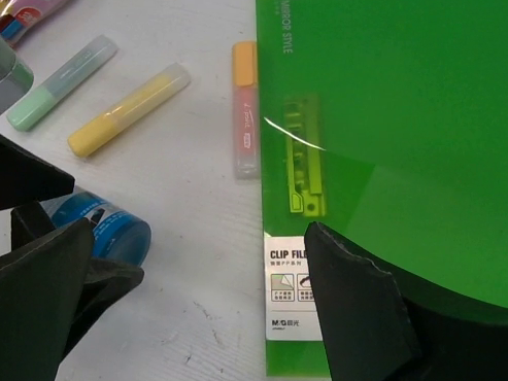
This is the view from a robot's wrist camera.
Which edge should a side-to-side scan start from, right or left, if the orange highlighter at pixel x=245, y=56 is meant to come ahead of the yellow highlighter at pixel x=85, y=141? right
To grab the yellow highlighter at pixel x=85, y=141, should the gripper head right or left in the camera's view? left
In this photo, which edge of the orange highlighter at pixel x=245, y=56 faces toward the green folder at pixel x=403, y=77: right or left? right
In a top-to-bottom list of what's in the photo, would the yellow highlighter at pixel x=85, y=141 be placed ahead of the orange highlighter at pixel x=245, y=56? no
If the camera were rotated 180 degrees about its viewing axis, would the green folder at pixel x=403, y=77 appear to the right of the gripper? no
